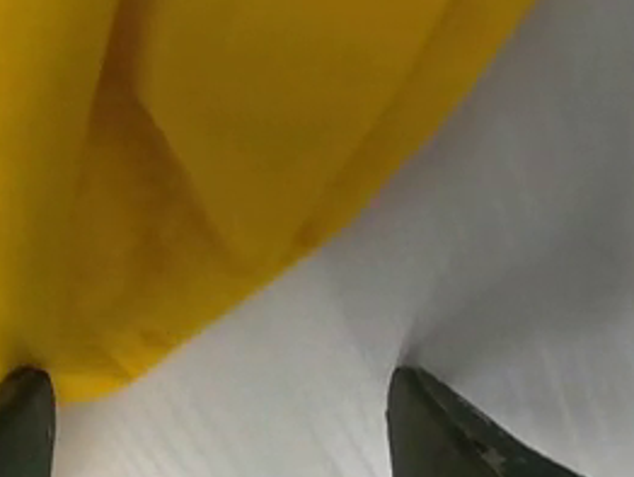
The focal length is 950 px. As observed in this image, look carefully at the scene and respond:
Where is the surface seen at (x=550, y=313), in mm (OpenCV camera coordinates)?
(31, 10, 131)

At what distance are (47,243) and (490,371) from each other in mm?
69

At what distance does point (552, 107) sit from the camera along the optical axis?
115 mm

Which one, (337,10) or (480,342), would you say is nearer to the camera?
(337,10)

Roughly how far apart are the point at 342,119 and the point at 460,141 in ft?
0.050

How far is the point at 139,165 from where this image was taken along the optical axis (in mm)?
136

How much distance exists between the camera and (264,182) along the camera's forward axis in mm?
131

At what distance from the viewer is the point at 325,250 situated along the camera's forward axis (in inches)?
5.39

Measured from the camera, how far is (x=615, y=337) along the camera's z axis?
0.428ft

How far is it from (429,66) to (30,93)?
2.14 inches

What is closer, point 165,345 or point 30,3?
point 30,3

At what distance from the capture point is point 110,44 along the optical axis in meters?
0.126

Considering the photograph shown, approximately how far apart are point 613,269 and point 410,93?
0.035 metres

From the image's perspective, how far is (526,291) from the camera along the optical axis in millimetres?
131

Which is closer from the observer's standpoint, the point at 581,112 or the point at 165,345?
the point at 581,112

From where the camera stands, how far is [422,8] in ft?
0.370

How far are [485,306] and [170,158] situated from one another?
0.049 metres

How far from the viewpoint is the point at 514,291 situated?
0.131 metres

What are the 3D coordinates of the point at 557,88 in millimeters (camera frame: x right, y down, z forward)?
(28, -18, 113)

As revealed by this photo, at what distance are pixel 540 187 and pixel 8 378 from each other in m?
0.079

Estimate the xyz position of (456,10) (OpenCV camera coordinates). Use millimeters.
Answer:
(16, -27, 114)
